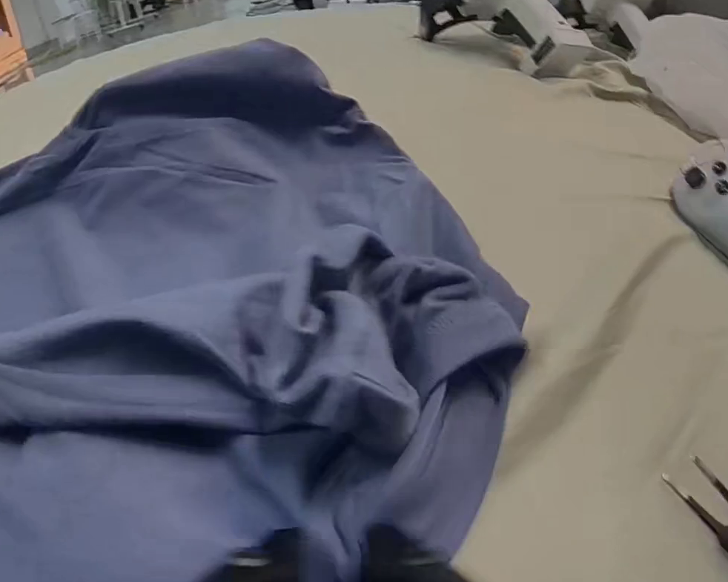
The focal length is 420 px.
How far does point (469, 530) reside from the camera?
107 mm

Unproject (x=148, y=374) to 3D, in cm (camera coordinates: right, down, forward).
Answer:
(-7.3, 2.7, 12.9)

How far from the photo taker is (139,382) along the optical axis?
127 mm

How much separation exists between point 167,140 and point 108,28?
20.396 feet

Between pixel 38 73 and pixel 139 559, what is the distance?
589.0 cm

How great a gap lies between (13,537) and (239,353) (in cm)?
10.6

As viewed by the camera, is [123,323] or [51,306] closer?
[123,323]

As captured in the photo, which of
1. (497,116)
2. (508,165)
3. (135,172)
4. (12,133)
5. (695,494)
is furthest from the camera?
(12,133)

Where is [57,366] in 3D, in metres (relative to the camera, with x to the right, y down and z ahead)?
(-0.114, 0.025, 0.128)

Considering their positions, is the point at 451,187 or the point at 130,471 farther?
the point at 451,187

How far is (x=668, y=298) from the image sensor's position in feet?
0.571

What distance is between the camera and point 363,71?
391 mm

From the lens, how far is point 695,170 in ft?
0.722

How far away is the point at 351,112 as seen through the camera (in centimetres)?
23.8

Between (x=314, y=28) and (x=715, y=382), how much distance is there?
2.192ft

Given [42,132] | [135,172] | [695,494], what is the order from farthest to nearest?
1. [42,132]
2. [135,172]
3. [695,494]

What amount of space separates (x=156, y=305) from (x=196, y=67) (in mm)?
166

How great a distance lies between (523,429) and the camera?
0.426 feet

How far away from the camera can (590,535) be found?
10.3 cm

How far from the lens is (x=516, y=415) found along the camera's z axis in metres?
0.133

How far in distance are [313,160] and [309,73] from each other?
0.185 feet

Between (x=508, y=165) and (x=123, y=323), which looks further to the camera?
(x=508, y=165)

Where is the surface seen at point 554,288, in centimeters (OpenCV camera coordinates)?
(8.4, -0.3, 17.6)
